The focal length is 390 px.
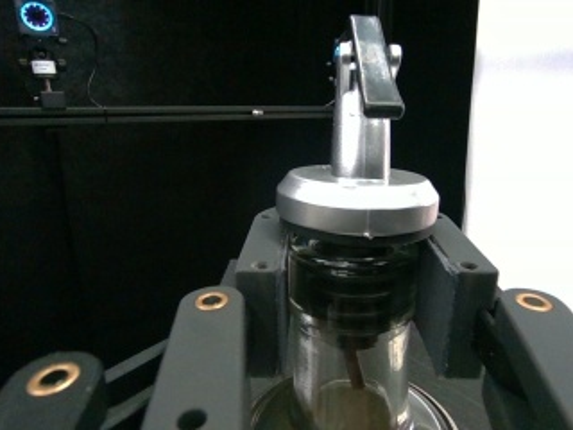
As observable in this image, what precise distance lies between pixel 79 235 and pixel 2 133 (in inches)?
11.85

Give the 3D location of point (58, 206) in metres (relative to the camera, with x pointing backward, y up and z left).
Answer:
(-1.051, 0.021, 0.590)

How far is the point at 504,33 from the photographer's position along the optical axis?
1.424m

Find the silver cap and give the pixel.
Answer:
(357, 201)

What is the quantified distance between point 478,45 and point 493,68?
0.370 ft

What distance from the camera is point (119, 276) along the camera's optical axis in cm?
117.2

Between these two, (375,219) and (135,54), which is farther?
(135,54)

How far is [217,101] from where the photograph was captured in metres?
1.193

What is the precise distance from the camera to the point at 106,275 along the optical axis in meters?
1.151

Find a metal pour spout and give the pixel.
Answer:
(366, 81)

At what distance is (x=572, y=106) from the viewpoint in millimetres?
1316

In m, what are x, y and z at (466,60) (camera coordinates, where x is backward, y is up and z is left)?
(-1.500, 0.620, -0.720)

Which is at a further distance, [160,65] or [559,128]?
[559,128]

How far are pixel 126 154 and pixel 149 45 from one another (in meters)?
0.300

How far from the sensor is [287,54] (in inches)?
50.80

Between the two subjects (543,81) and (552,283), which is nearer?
(543,81)

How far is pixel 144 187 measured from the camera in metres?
1.156

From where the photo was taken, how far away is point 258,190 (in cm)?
136.6

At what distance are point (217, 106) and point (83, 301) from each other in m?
0.671
